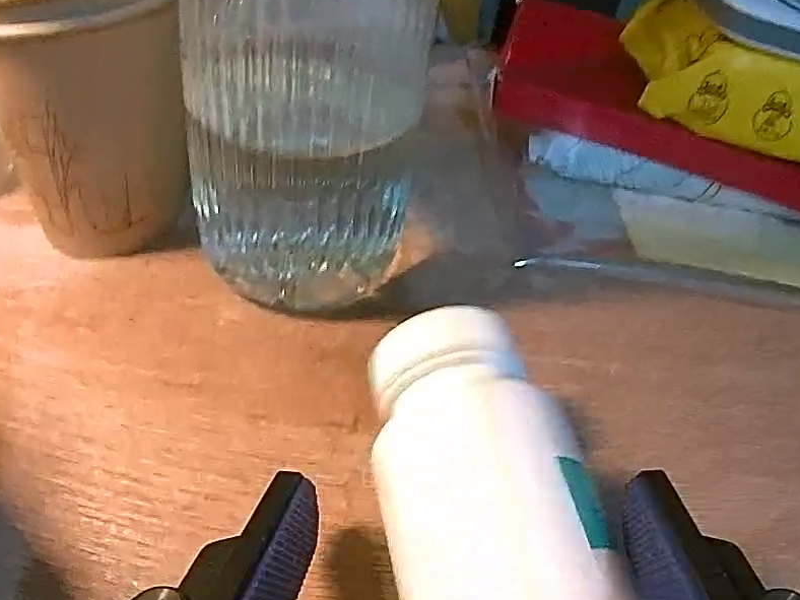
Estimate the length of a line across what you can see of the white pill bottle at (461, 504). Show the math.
Actual size ≈ 3.9 cm
Opposite edges: (383, 524), (587, 473)
Size in the image = √((587 - 383)² + (524 - 473)²) = 210 px
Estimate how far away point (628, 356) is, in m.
0.19
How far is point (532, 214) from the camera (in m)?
0.23
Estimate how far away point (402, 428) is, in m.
0.12
